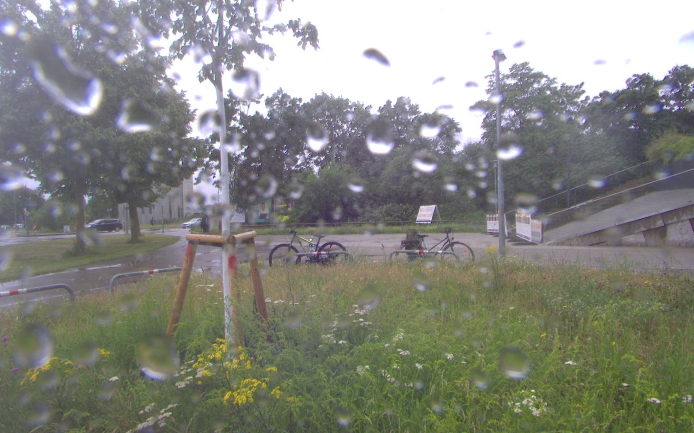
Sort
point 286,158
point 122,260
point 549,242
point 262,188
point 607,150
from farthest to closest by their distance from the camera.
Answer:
point 286,158 > point 262,188 > point 607,150 > point 549,242 > point 122,260

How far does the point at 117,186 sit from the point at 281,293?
2396cm

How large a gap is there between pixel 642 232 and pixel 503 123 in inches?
332

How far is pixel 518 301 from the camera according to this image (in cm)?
542

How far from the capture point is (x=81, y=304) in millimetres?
5927

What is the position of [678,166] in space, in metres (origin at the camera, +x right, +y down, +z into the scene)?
(12.92, -1.87, 16.87)

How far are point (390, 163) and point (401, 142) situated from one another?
5.18 meters

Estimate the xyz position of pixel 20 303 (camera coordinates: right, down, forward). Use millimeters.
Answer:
(-4072, 1044, 5178)

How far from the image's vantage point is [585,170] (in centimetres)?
3719

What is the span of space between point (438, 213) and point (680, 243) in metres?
21.8

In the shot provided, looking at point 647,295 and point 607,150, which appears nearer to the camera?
point 647,295

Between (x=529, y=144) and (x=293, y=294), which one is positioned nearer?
(x=293, y=294)

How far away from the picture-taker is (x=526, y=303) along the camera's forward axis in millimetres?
5679

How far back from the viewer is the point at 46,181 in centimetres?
2249

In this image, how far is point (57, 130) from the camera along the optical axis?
1442 centimetres

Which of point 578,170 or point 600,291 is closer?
point 600,291

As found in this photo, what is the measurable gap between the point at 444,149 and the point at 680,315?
4499 centimetres

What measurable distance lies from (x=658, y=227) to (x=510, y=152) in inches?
1072

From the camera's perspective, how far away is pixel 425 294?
19.7 ft

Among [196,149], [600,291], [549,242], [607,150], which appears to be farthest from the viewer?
[607,150]

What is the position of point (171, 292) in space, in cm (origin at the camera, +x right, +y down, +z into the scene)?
(-283, 118, 674)

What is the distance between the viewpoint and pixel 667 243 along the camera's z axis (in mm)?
13431

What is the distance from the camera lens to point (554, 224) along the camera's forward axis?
760 inches
